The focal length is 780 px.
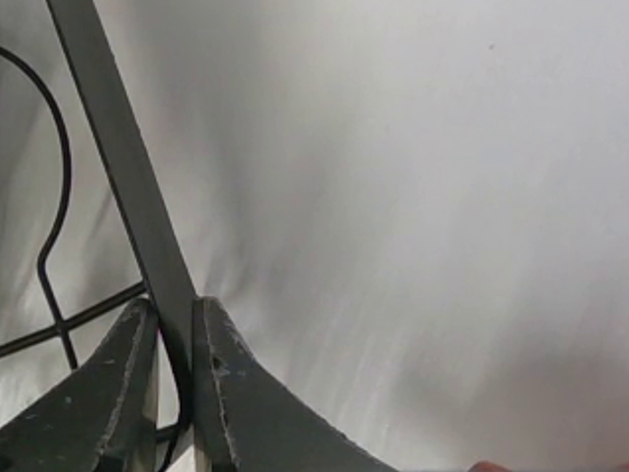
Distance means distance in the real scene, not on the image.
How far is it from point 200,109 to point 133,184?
0.062 metres

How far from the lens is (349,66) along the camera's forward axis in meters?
0.207

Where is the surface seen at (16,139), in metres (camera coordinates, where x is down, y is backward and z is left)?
(-0.028, -0.210, 0.085)

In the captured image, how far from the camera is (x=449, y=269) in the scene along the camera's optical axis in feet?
0.665

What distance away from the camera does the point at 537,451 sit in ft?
0.654

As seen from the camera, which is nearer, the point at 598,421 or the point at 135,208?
the point at 135,208

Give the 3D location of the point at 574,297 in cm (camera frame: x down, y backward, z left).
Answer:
(1.5, -20.1, -6.2)

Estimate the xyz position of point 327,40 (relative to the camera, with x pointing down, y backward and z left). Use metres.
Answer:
(-0.052, -0.207, -0.003)

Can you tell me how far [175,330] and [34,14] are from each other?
119 millimetres

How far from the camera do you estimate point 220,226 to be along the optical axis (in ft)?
0.677

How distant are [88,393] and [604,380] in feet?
0.473

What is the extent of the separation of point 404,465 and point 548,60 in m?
0.108

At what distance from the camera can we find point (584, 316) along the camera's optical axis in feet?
0.657

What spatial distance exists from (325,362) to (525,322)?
0.050 metres

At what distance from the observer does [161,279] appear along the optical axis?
0.485 feet

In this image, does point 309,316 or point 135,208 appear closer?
point 135,208

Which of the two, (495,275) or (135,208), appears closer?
(135,208)

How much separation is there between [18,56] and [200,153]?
0.201 feet

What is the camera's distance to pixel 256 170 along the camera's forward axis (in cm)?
20.7

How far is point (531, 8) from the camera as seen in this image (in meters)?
0.205

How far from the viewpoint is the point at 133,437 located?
0.086 metres
